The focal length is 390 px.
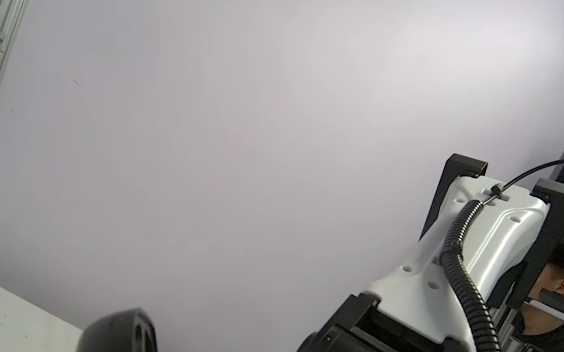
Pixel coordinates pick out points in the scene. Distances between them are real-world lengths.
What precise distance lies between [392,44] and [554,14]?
0.26 m

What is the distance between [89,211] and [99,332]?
0.70 m

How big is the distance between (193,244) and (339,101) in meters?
0.36

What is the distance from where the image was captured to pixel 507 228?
29.0 centimetres

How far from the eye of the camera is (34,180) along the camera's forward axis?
682 millimetres

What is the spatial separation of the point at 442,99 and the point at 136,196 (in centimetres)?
56.4

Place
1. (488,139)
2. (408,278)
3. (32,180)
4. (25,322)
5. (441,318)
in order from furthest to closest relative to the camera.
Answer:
(488,139) > (32,180) > (25,322) > (408,278) > (441,318)

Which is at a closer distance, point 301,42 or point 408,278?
point 408,278

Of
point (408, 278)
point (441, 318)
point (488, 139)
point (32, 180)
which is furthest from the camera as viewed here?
point (488, 139)

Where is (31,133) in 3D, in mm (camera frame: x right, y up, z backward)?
(-480, 81, -684)

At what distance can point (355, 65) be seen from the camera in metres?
0.75

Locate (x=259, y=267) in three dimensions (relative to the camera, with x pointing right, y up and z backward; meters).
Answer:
(-0.045, -0.161, -0.727)

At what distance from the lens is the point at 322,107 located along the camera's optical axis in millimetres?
746

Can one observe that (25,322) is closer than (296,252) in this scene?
Yes

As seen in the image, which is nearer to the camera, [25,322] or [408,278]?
[408,278]

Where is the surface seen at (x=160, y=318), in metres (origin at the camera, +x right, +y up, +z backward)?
(-0.235, -0.258, -0.702)

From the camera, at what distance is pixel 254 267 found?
72.6cm

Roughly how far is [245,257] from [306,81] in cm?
31.7

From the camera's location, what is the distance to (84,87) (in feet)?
2.29

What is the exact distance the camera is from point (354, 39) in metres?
0.76

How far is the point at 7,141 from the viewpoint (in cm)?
67.8

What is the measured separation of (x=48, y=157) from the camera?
2.251 ft
